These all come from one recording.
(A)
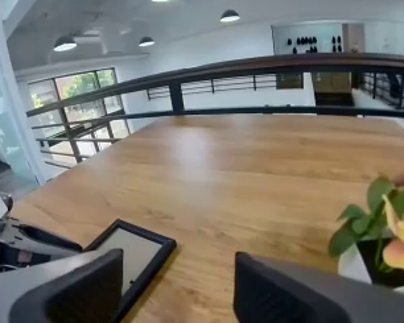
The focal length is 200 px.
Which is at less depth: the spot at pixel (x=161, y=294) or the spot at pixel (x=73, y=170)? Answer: spot at pixel (x=161, y=294)
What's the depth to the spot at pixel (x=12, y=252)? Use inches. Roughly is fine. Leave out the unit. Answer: 6
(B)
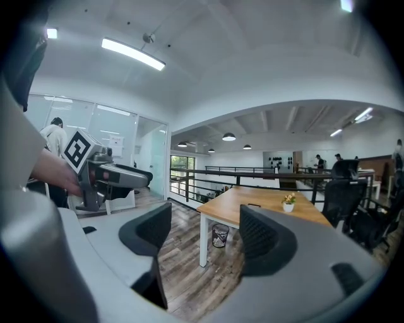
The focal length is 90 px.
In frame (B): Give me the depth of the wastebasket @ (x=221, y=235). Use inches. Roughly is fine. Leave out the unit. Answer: 42
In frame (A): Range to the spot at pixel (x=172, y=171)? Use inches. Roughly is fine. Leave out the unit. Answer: 18
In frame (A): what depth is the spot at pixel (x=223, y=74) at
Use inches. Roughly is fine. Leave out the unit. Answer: 35
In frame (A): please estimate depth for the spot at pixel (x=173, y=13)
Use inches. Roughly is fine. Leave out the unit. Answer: 198
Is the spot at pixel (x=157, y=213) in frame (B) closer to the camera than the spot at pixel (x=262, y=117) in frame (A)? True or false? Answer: true
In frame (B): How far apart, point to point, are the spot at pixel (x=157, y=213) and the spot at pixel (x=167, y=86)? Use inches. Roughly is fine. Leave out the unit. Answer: 139
